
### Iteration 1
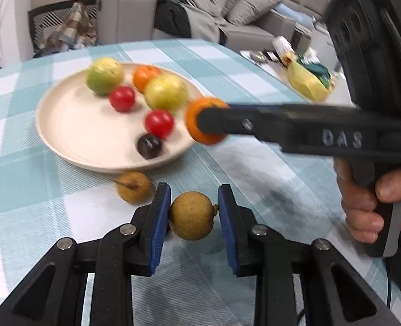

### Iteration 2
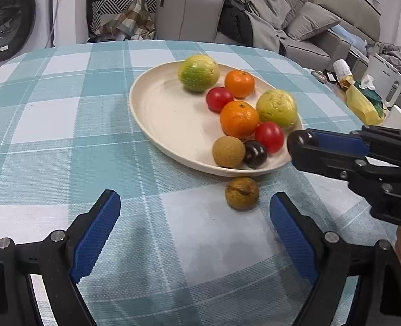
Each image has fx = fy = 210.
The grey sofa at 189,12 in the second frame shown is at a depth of 73.6 cm.
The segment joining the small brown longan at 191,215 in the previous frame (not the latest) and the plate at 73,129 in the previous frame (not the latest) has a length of 16.9 cm.
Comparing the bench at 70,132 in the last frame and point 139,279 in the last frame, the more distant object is the bench at 70,132 in the last frame.
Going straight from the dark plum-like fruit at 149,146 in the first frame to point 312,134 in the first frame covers 13.5 cm.
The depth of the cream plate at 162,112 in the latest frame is 22.1 cm.
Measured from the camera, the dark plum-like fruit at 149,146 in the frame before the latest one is 18.2 cm away.
